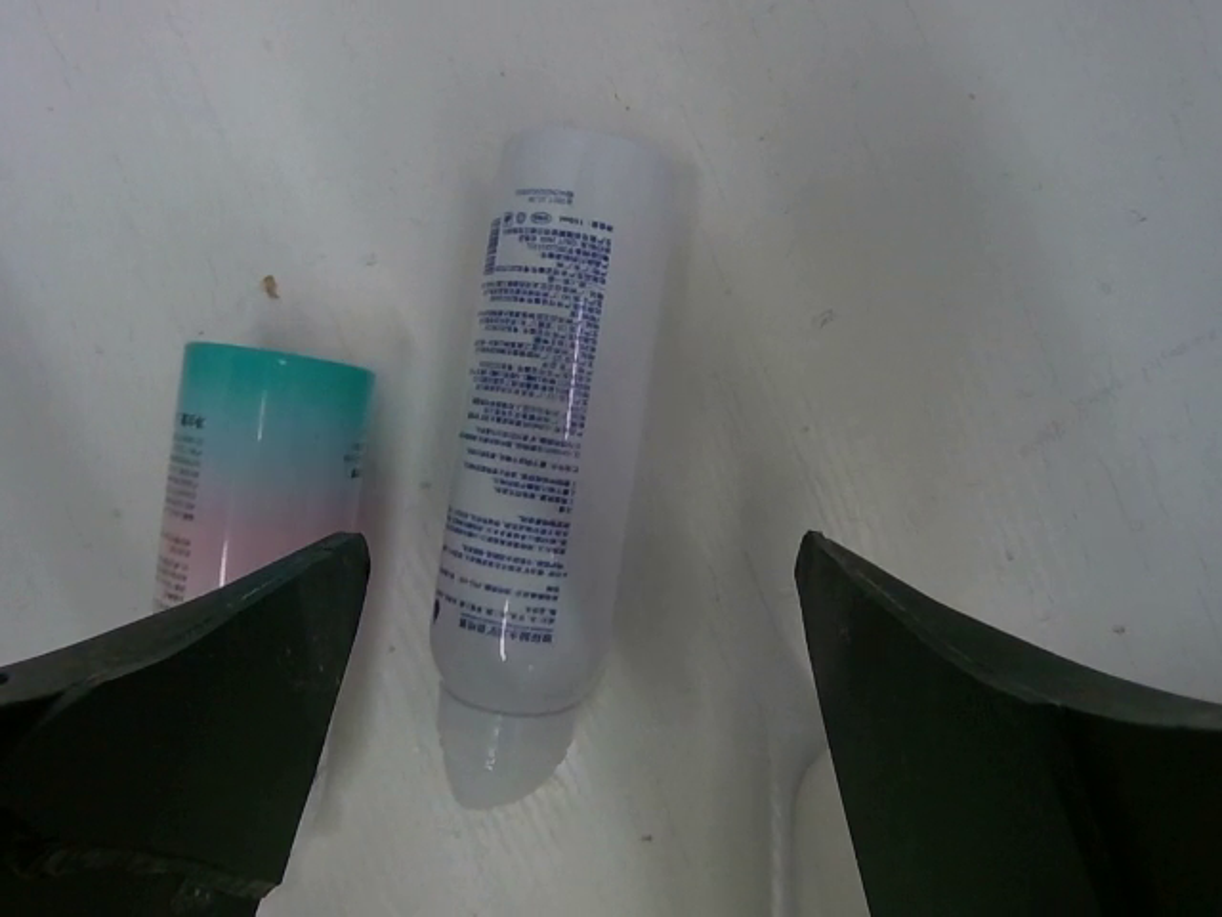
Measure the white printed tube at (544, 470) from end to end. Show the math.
Physical span ≈ 12.9 cm
Edge pixels: (508, 713), (595, 133)
Span in the image = sqrt((595 - 508)^2 + (713 - 133)^2) = 586 px
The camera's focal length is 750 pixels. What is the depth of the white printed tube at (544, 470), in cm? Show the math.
Distance = focal length * physical span / span in the image = 750 * 12.9 / 586 = 16.5 cm
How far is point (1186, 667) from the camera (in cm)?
19.3
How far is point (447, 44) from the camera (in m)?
0.20
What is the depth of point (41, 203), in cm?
21.5
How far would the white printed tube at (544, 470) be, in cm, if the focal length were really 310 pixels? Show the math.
Distance = focal length * physical span / span in the image = 310 * 12.9 / 586 = 6.8 cm
